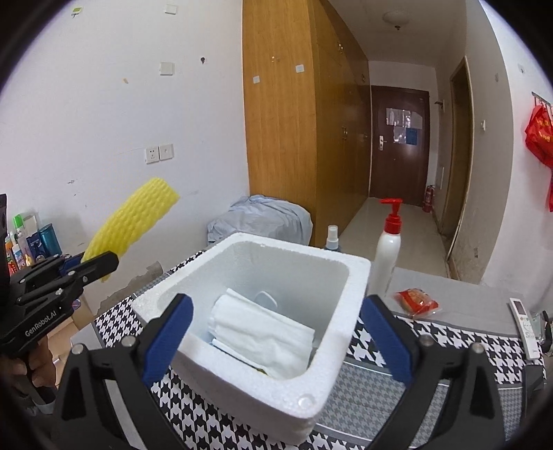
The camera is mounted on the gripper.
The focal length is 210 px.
measured depth of pixel x=377, y=144 = 3.09m
distance between pixel x=202, y=75 and pixel x=339, y=88 = 1.15m
pixel x=212, y=209 observed depth = 1.42m
